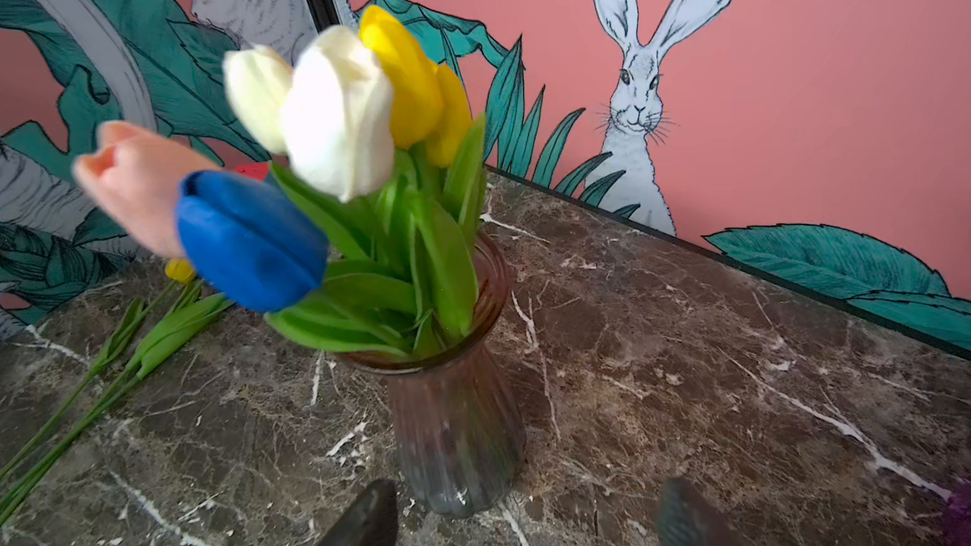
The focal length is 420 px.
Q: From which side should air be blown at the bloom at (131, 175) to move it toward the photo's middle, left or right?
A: left
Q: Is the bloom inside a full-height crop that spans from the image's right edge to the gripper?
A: no
